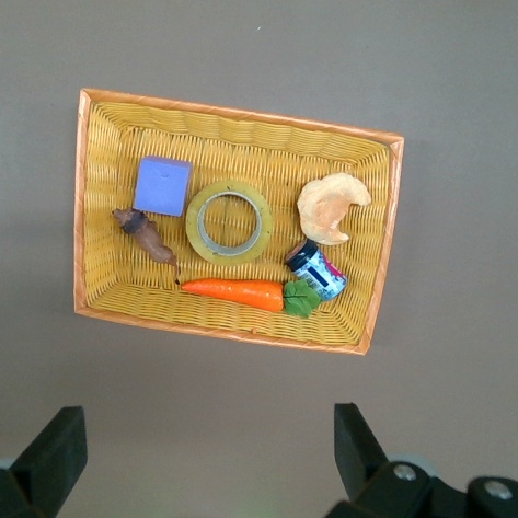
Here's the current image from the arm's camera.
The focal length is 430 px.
If a lid made to fit the basket seen at (276, 153) were put over the tape seen at (226, 255), would it be too small?
no
If a gripper carried one of them right in front of its camera, which would leave more of the scene visible, the tape seen at (226, 255) or the basket seen at (276, 153)?
the tape
